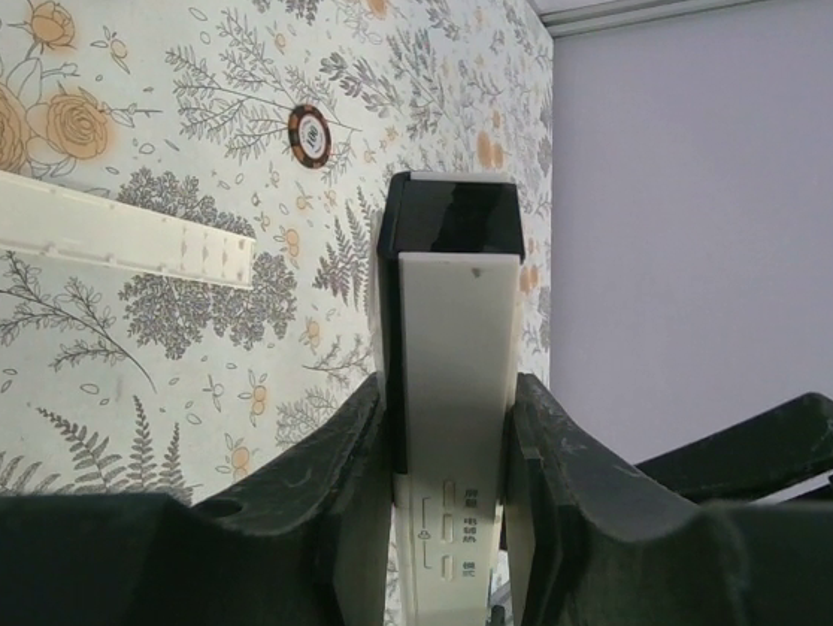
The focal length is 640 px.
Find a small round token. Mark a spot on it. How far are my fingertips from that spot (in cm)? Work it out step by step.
Where the fingertips would meet: pixel (457, 386), depth ≈ 14.9 cm
Small round token: pixel (308, 126), depth ≈ 40.2 cm
Forward = object depth − fingertip depth = 40.2 − 14.9 = 25.3 cm
Right of the fingertips ≈ -9.8 cm
Down from the fingertips ≈ -13.1 cm
Distance = √(forward² + right² + down²) = √(25.3² + (-9.8)² + (-13.1)²) = 30.1 cm
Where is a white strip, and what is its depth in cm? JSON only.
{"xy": [14, 212], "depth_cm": 24.0}
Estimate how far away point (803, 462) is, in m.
0.184
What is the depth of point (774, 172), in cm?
81.0
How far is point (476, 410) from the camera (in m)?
0.116
